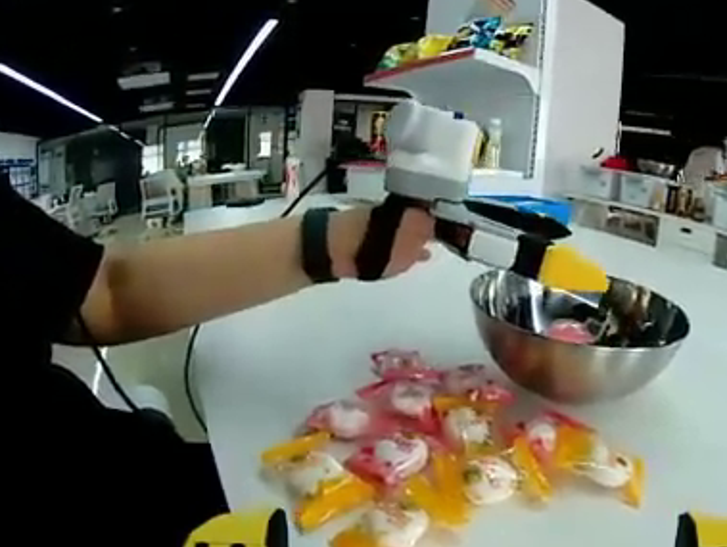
Prompt: please estimate depth for the surface at (478, 54)
Answer in a sentence.
Response: I'd say 102.7 centimetres.

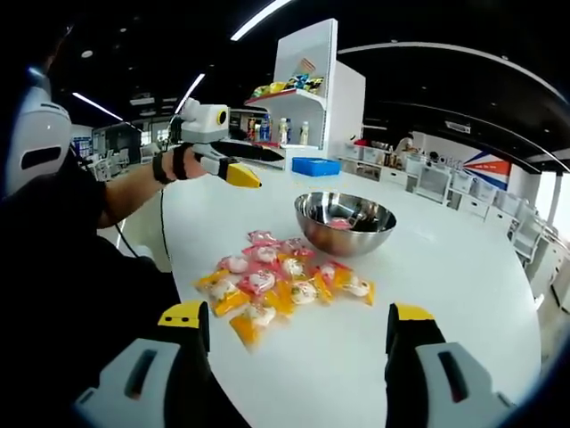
Prompt: please estimate depth for the surface at (338, 85)
Answer in a sentence.
Response: I'd say 256.6 centimetres.

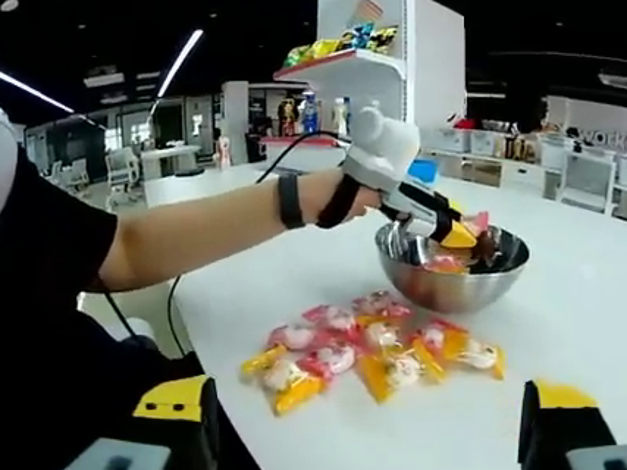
Prompt: please estimate depth for the surface at (444, 116)
Answer in a sentence.
Response: I'd say 302.0 centimetres.

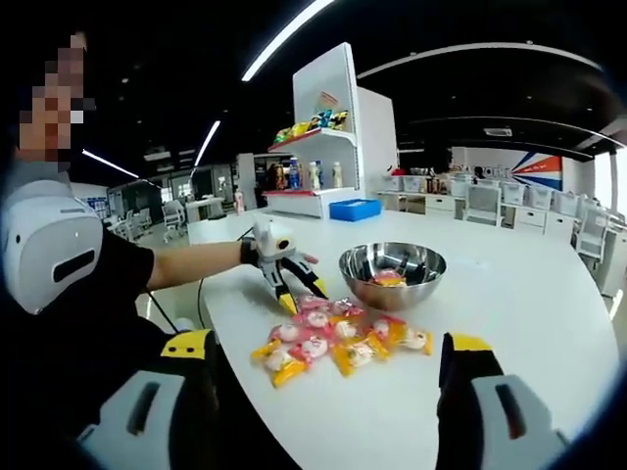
Prompt: please estimate depth for the surface at (207, 337)
Answer in a sentence.
Response: I'd say 8.6 centimetres.

